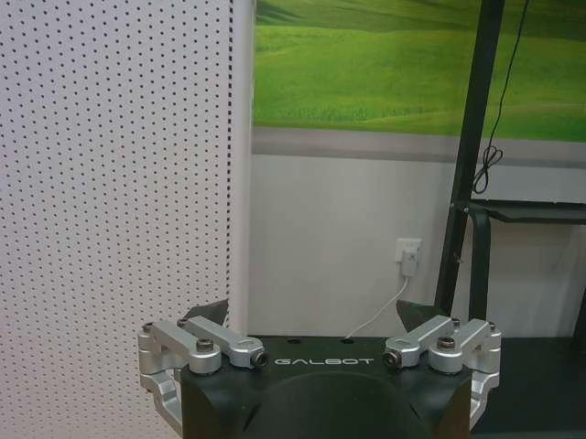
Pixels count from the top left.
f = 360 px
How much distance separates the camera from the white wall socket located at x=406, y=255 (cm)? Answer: 119.9
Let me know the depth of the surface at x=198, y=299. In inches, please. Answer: 26.1
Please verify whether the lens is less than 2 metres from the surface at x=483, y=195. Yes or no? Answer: yes
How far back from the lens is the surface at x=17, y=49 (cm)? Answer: 54.4
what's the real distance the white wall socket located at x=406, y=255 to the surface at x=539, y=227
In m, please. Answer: 0.474
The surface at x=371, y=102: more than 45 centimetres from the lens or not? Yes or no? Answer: yes
